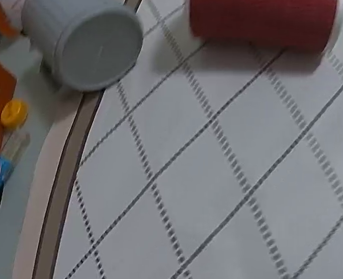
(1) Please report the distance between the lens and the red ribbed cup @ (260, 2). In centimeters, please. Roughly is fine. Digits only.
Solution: 20
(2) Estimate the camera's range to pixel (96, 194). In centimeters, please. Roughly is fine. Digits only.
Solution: 23
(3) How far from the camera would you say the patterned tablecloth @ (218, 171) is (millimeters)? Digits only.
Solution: 211
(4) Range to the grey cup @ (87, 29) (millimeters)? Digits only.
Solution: 214
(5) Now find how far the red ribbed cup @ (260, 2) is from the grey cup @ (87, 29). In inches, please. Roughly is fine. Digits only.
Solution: 5
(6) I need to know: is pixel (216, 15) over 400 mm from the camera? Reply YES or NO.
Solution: NO
